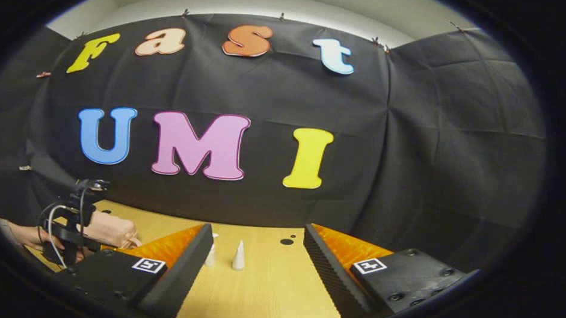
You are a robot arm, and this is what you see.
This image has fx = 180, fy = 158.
> From the camera's point of view, is pixel (287, 35) more than 100 centimeters away? Reply YES or NO.
NO
> What is the depth value of pixel (307, 96)? Give it in cm.
The depth is 63 centimeters.
> Is pixel (230, 82) set back farther from the camera than pixel (388, 114)? Reply YES or NO.
NO
> Is pixel (377, 122) more remote from the camera than pixel (311, 272)? Reply YES or NO.
YES
